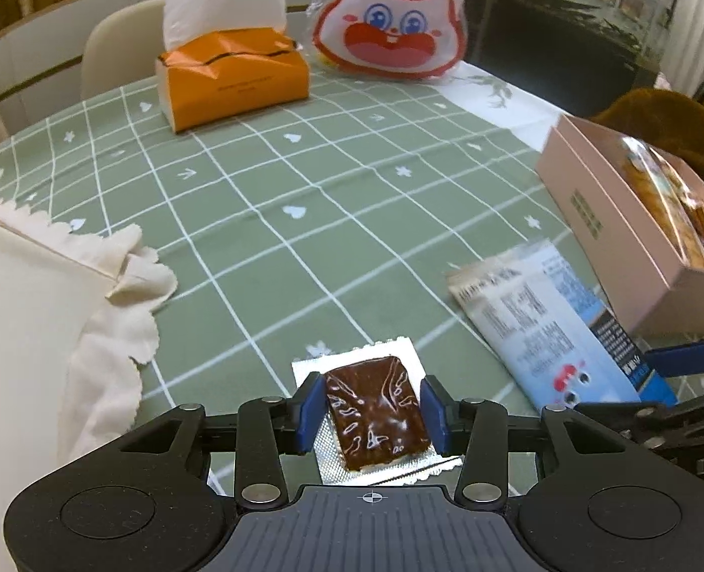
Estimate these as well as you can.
Prompt: How far is the green grid-pattern cloth at [280, 174] from where the picture was taken in mm?
Response: 283

Prompt: Is pixel [291, 272] farther from the camera than pixel [249, 481], or is it the other way around?
Response: pixel [291, 272]

Prompt: Am I right that pixel [349, 131] is closer to the camera than pixel [202, 285], or not?
Response: no

Prompt: How far does the camera sit from pixel [98, 215] in mm?
Response: 240

Prompt: how much further is pixel [405, 175] than pixel [135, 299] from the cam
(Unit: mm)
Response: 104

Prompt: Estimate how far the green grid-pattern cloth at [280, 174] lies from pixel [135, 299] in the physical scene. (Unit: mm)
Response: 149

Prompt: Estimate how far pixel [202, 285] lies from pixel [249, 481] in the physical scene. (Unit: mm)
Response: 161

Prompt: Please give distance of pixel [291, 272] from pixel [349, 131]. (Unit: mm)
Response: 188

